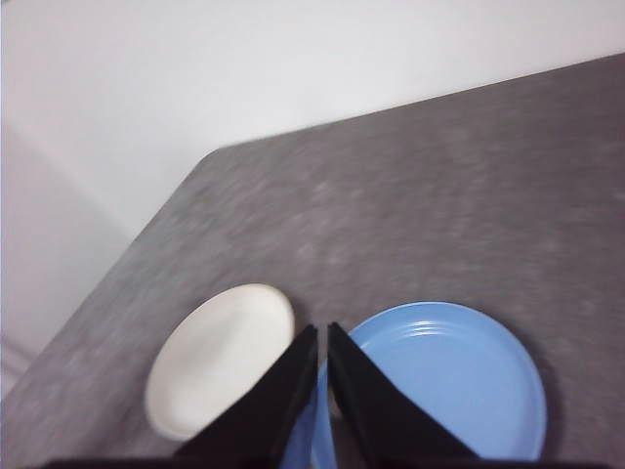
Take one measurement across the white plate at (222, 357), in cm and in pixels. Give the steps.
Real size: about 20.6 cm
Edge pixels: (150, 421), (279, 292)
Size in the image = sqrt((279 - 150)^2 + (421 - 292)^2) = 182 px
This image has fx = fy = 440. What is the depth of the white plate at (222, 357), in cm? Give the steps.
Distance from the camera = focal length * real size / size in the image = 440 * 20.6 / 182 = 49.8 cm
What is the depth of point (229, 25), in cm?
78.8
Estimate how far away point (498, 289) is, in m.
0.436
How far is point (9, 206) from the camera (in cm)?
114.4
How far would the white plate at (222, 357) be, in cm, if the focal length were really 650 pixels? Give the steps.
Distance from the camera = focal length * real size / size in the image = 650 * 20.6 / 182 = 73.6 cm
